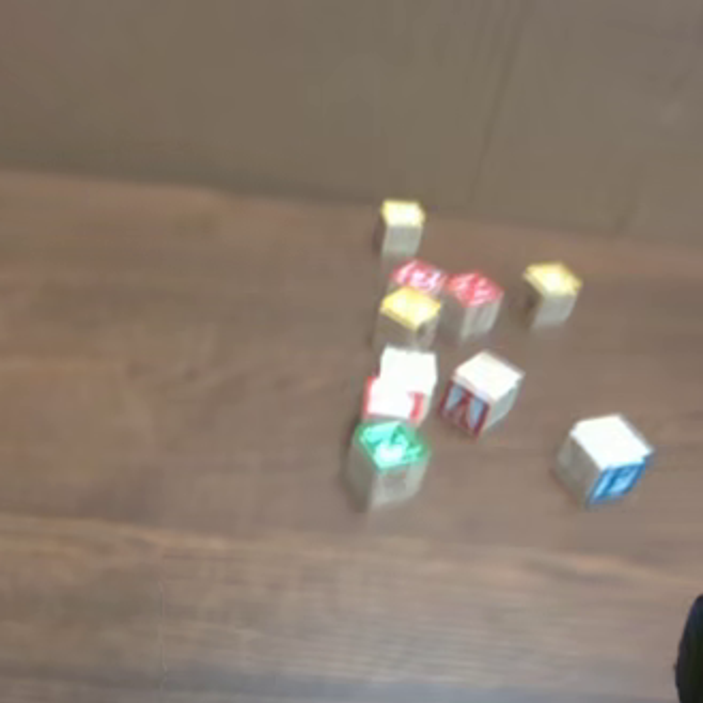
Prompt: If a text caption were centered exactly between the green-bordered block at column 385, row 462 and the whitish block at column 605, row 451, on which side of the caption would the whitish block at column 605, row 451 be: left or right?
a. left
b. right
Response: b

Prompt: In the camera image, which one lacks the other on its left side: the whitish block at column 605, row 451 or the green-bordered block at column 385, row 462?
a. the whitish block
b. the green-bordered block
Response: b

